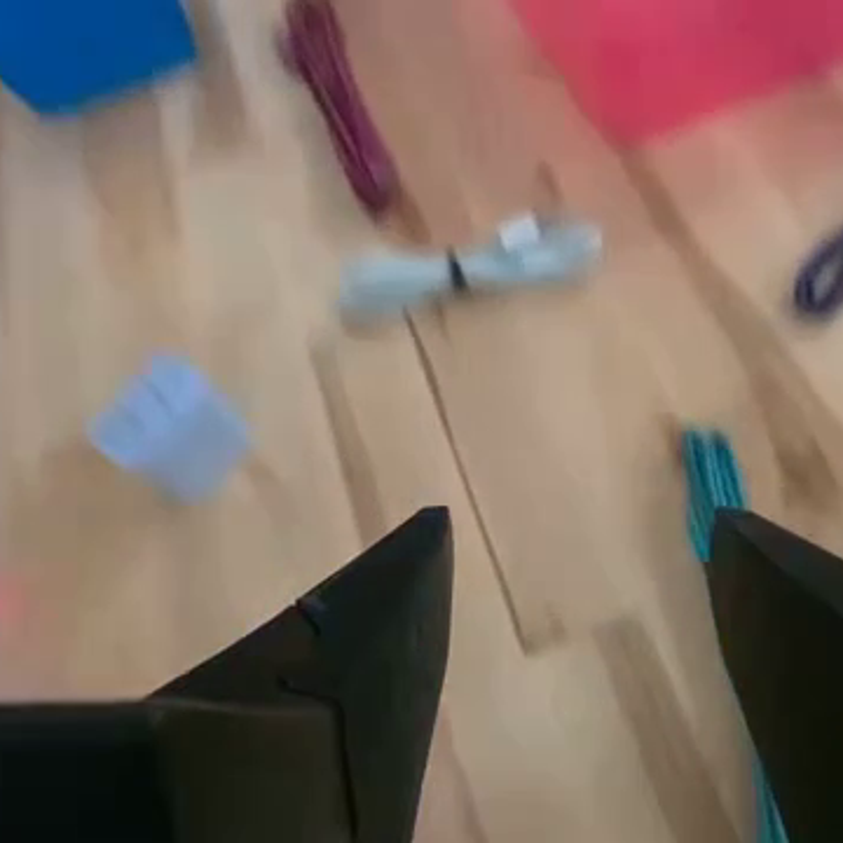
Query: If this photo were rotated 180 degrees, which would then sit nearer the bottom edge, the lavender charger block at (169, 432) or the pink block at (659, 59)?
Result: the pink block
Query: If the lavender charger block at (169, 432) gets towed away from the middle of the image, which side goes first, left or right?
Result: left
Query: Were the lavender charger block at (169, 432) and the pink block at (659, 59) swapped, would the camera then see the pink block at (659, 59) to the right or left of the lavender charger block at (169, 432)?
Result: left
